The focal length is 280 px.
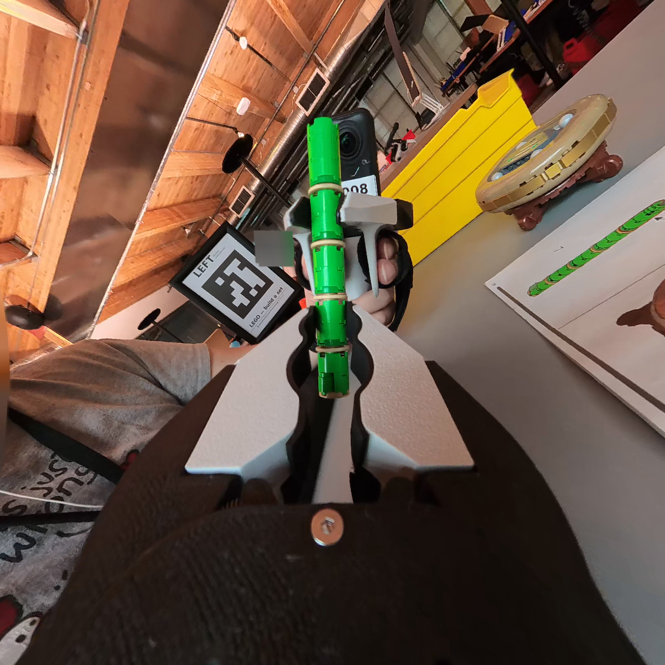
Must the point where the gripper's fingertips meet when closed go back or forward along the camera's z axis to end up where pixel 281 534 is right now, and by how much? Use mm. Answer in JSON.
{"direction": "back", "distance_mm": 104}

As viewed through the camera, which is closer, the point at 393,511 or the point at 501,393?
the point at 393,511

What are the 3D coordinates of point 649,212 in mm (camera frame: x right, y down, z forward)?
(190, -72, 167)

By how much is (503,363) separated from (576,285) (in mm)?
65

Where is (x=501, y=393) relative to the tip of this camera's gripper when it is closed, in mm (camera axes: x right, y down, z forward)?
(100, 49, 10)

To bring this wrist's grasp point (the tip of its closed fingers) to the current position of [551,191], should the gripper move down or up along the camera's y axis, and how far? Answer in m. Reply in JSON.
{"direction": "up", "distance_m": 0.102}

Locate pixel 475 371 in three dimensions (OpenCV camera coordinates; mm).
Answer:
(98, 27, 190)

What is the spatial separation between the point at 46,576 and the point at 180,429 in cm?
28.4

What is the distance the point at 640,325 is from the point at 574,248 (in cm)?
9.6

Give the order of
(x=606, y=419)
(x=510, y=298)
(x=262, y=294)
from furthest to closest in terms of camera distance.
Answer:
1. (x=262, y=294)
2. (x=510, y=298)
3. (x=606, y=419)

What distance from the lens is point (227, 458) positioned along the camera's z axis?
0.065 metres

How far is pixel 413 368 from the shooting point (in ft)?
0.304

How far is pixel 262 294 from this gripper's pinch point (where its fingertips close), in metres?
0.763

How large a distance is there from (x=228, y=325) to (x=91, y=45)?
3112mm

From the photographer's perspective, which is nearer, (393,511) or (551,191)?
(393,511)

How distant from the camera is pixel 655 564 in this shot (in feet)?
0.273

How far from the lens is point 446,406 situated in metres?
0.079

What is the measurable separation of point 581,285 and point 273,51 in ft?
21.472

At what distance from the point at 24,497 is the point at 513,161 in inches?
20.08

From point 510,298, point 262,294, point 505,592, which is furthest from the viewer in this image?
point 262,294

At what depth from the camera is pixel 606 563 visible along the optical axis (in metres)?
0.090

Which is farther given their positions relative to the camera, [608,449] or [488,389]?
[488,389]

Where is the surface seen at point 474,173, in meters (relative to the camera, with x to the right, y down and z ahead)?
(0.174, -0.194, 0.341)

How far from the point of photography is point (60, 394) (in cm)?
31.9

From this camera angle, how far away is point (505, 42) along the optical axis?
10.195 ft

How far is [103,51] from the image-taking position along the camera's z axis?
224.6cm

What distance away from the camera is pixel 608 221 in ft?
0.617
